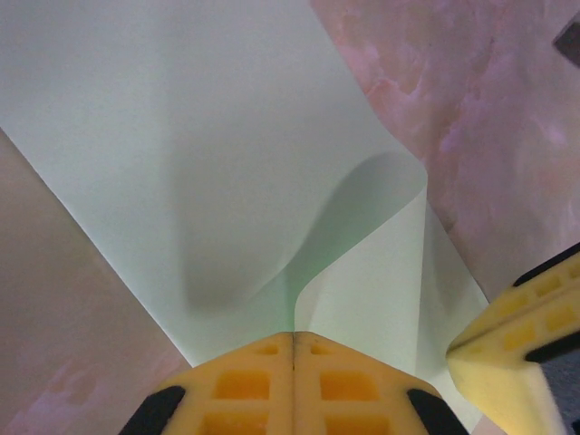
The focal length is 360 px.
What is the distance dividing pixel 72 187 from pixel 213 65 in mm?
52

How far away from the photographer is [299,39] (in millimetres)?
119

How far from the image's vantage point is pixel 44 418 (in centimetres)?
8.0

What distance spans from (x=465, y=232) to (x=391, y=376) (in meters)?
0.09

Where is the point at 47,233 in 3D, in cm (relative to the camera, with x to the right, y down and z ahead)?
(-5.7, 0.4, 8.4)

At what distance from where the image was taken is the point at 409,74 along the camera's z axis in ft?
0.45

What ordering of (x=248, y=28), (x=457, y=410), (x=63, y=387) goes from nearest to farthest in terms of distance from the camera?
(x=63, y=387), (x=248, y=28), (x=457, y=410)

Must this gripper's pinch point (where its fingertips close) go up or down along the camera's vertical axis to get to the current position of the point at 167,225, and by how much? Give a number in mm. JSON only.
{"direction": "up", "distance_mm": 28}

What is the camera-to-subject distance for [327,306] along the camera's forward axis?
0.368 feet

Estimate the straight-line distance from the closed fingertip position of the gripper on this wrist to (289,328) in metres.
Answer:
0.01

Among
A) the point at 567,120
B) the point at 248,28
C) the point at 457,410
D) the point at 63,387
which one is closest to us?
the point at 63,387

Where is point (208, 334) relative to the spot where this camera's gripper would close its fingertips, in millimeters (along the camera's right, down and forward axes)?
(-23, 2, 2)

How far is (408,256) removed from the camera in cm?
12.8

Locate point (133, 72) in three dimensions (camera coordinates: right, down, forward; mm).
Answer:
(-42, -39, 95)

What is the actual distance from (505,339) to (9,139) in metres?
0.14

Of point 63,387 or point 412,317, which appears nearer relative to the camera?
point 63,387

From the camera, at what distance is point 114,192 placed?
91 mm

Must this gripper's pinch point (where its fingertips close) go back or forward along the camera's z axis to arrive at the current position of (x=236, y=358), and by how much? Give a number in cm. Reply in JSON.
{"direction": "back", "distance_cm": 2.0}

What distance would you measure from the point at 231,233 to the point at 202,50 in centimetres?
5.4

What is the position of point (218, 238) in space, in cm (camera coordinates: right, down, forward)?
(-2.0, 0.6, 10.1)

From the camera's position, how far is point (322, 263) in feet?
0.37

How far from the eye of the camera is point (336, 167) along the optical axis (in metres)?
0.12

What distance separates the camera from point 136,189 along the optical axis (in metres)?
0.09

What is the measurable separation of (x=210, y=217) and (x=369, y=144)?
6.2cm

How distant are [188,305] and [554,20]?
228 mm

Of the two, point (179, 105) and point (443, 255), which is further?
point (443, 255)

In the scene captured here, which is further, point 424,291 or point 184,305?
point 424,291
